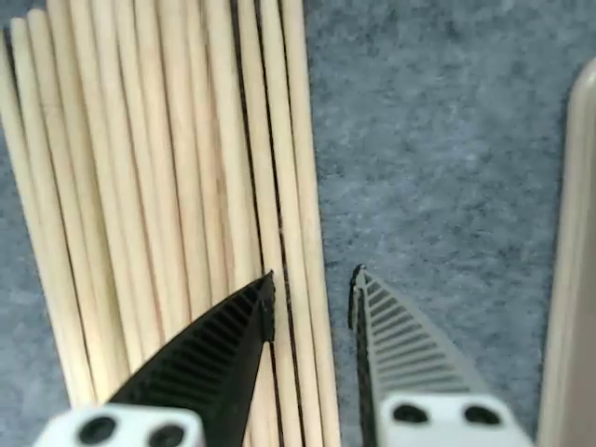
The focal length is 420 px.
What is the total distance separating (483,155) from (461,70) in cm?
2.4

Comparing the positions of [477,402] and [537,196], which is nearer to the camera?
[477,402]

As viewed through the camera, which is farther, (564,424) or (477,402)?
(564,424)

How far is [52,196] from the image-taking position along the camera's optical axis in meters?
0.127

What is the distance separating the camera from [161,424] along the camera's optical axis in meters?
0.073

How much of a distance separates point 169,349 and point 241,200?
47mm

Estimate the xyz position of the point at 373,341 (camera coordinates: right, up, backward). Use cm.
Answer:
(1.7, -2.6, -9.4)

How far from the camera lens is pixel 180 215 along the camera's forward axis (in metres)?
0.126

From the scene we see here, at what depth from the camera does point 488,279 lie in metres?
0.125

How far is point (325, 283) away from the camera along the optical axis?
128 millimetres

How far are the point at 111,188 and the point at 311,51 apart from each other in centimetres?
7.0

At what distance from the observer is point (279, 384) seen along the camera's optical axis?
0.133 meters

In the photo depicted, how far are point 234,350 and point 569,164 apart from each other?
0.103 m

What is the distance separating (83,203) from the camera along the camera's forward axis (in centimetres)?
12.7

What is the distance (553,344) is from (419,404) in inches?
2.84

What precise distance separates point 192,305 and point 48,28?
0.089m

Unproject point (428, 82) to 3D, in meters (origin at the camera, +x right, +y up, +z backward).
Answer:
(0.036, 0.039, -0.116)

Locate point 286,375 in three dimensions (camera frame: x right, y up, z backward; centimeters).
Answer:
(-0.4, -4.8, -13.3)

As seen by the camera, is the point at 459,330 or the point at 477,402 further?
the point at 459,330

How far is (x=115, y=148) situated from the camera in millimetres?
123

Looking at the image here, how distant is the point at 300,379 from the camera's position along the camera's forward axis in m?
0.133
